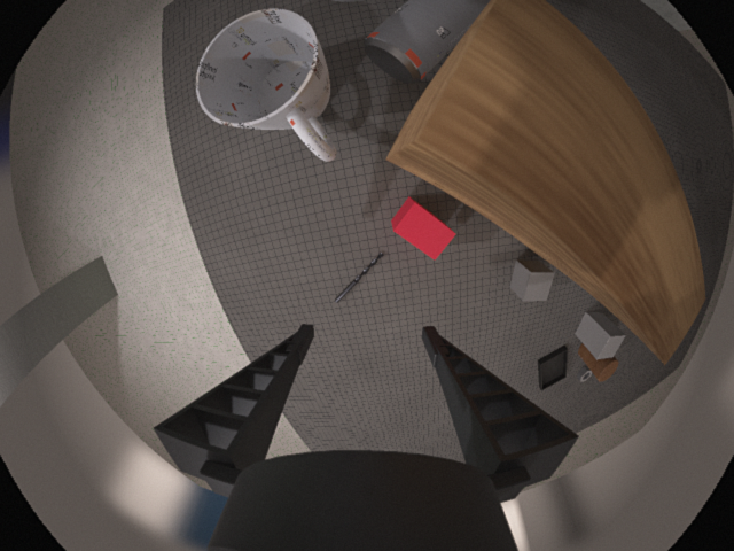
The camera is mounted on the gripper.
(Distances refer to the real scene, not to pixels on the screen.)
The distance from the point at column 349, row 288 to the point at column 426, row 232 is 0.097 metres.
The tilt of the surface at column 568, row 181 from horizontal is 0°.
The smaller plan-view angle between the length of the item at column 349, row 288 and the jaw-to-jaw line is 50°.
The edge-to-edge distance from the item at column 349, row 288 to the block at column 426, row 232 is 0.029 metres.
